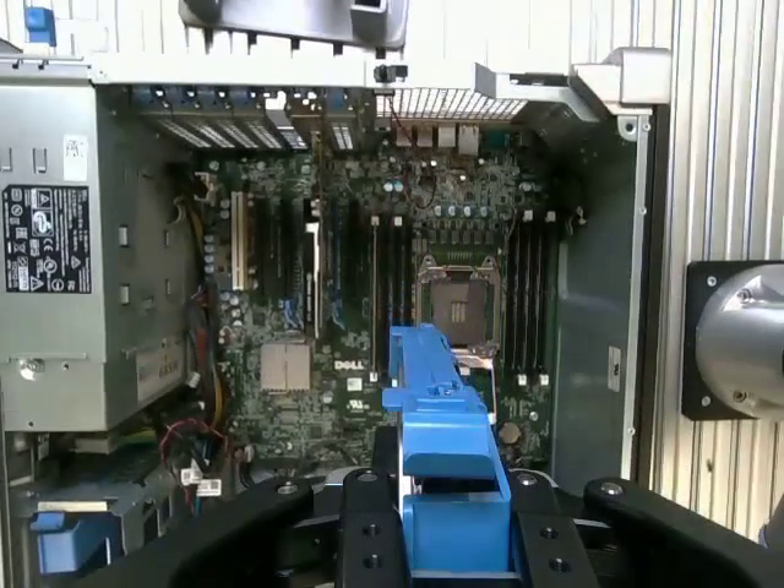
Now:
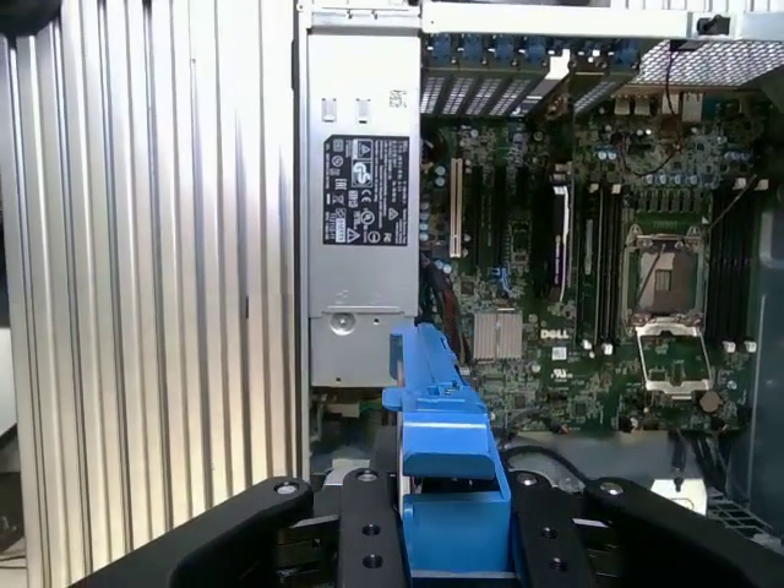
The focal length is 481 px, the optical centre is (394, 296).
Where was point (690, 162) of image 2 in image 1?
[483, 193]
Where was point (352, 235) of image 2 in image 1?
[35, 283]
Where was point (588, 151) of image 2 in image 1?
[378, 182]
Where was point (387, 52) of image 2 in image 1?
[60, 101]
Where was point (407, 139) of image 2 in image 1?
[86, 188]
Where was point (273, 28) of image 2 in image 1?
hidden
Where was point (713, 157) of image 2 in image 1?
[507, 187]
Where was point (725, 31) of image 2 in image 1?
[401, 79]
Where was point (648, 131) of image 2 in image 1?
[433, 163]
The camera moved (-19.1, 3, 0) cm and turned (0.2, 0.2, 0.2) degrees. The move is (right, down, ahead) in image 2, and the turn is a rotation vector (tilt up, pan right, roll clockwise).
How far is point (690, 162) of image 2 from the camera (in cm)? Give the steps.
Match in image 1: (483, 193)
Lens distortion: small
Corrected for the turn = (483, 193) rotated by (-0.2, -0.2, -0.2) degrees = (481, 195)
Disparity in x = 481 − 690 = -209 px
Pixels from centre = 481 − 394 = 87 px
Depth = (focal length × move right − pixels from centre × move ahead) / disparity = (481 × (-19.1) − 87 × 0) / (-209) = (-9187.1 − 0) / (-209) = -9187.1 / (-209) = 44.0 cm
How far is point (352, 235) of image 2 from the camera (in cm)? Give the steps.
Match in image 1: (35, 283)
Lens distortion: small
Corrected for the turn = (35, 283) rotated by (-0.2, -0.2, -0.2) degrees = (32, 286)
Disparity in x = 32 − 352 = -320 px
Pixels from centre = 32 − 394 = -362 px
Depth = (focal length × move right − pixels from centre × move ahead) / disparity = (481 × (-19.1) − (-362) × 0) / (-320) = (-9187.1 − 0) / (-320) = -9187.1 / (-320) = 28.7 cm
